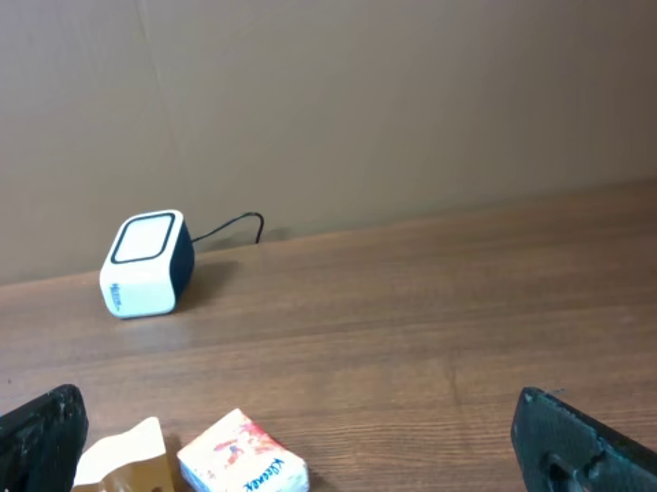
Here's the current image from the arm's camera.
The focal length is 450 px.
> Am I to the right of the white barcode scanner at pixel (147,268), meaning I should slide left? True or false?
True
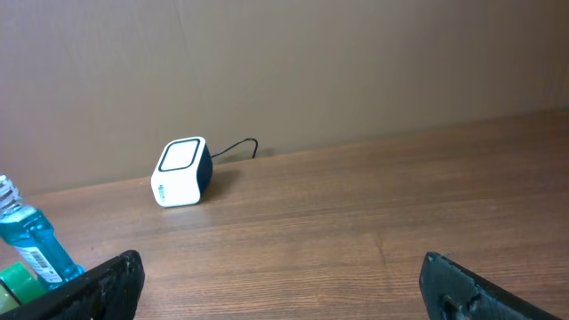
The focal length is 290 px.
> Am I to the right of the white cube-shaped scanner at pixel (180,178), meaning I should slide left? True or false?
True
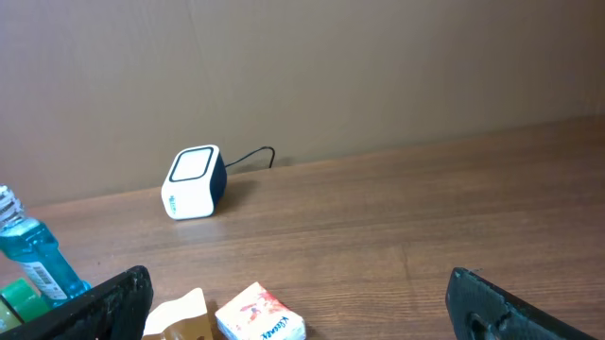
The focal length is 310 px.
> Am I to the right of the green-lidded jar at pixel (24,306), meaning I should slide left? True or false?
True
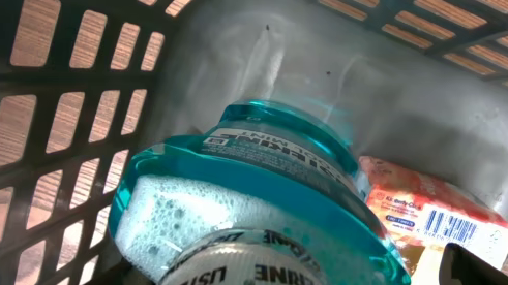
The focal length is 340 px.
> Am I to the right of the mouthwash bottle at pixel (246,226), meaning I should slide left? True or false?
True
